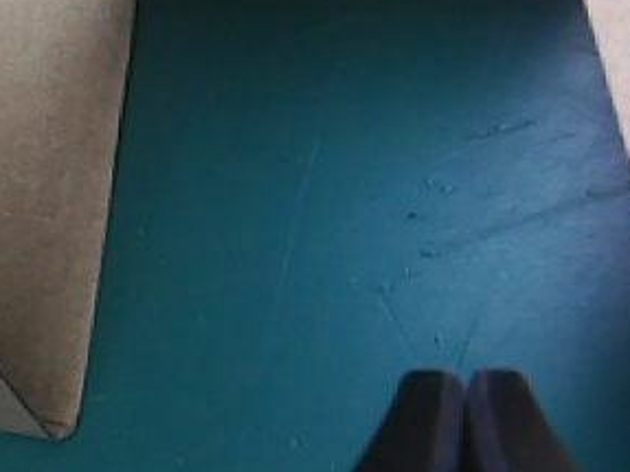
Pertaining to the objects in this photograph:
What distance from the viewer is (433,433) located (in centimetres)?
10.2

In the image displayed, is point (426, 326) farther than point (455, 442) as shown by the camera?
Yes

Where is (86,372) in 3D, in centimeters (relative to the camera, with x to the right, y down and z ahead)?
(-5.0, 3.0, 25.4)

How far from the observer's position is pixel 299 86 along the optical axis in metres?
0.24

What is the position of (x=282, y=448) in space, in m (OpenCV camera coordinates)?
(-0.007, 0.045, 0.237)

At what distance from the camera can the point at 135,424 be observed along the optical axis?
9.80 inches

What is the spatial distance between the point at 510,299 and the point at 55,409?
0.344 ft

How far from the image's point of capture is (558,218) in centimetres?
22.1

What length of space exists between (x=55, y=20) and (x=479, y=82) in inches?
4.02

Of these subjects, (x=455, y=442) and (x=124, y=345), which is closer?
(x=455, y=442)

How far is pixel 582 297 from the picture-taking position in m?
0.22

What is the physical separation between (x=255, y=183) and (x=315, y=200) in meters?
0.01

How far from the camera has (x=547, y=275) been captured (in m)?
0.22

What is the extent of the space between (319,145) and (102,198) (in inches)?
2.07

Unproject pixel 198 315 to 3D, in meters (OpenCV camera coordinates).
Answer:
(-0.025, 0.017, 0.245)

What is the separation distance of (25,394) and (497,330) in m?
0.11

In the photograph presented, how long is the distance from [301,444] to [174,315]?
1.59 inches

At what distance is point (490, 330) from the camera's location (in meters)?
0.22

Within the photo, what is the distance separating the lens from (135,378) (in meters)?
0.25

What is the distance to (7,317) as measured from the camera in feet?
0.85
